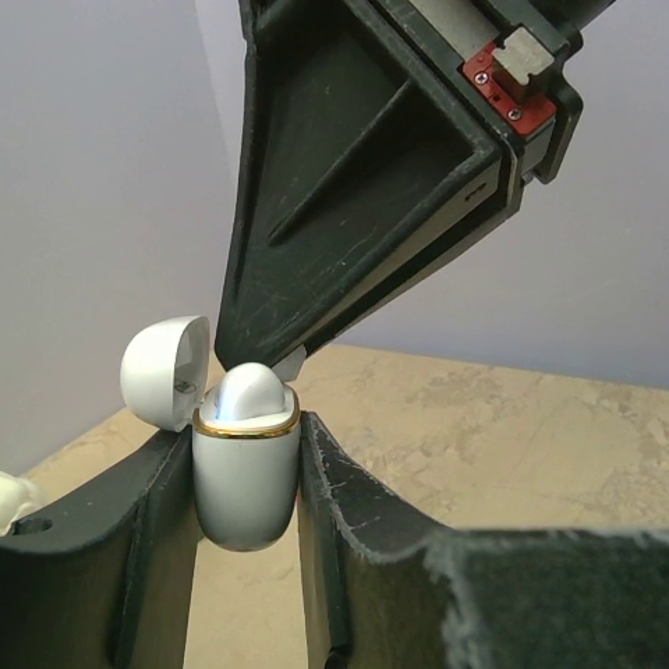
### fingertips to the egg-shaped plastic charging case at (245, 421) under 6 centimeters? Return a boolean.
true

